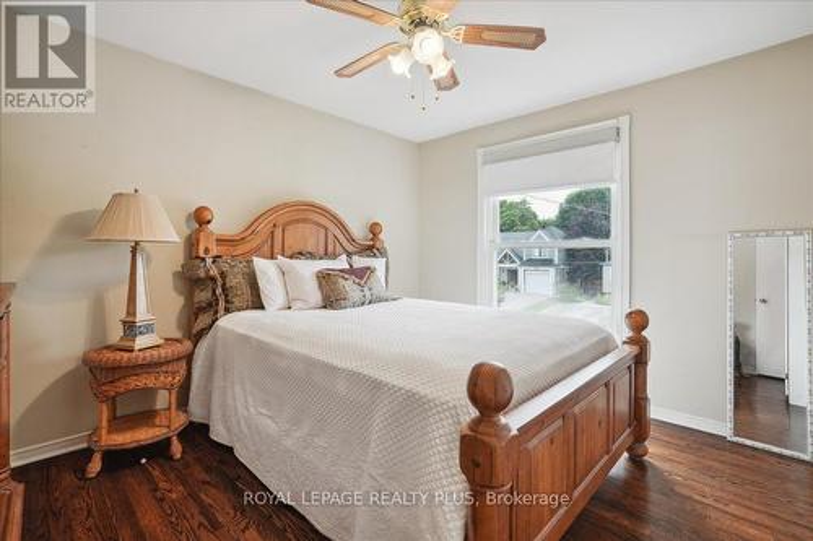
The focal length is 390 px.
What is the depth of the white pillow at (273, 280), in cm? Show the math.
Endpoints: (264, 258), (275, 310)
Physical span ~ 37.1 cm
Span in the image = sqrt((275 - 264)**2 + (310 - 258)**2) = 53 px
Distance = focal length * physical span / span in the image = 390 * 37.1 / 53 = 273.0 cm
